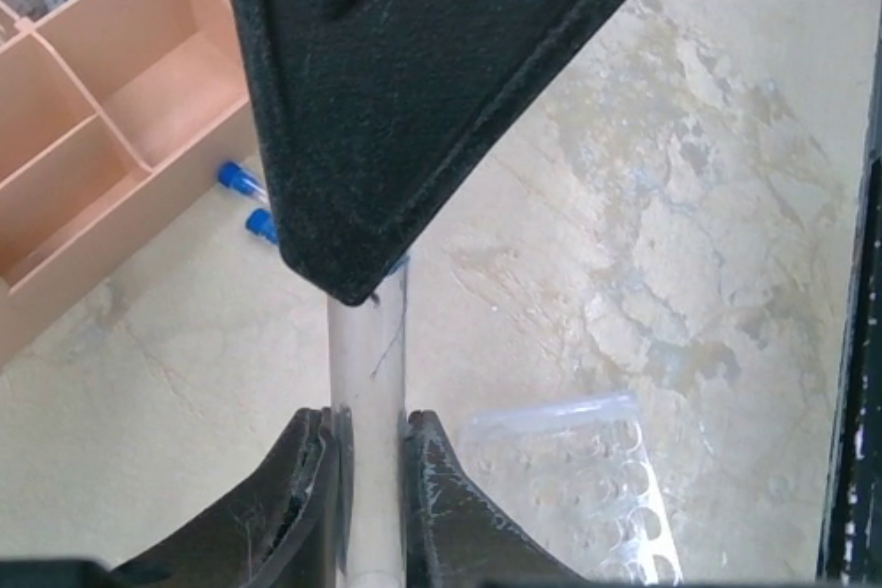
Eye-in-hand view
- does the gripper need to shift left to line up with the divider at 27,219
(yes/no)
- Yes
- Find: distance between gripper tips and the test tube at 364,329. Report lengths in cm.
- 4.0 centimeters
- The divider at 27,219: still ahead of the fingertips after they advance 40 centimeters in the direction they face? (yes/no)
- No
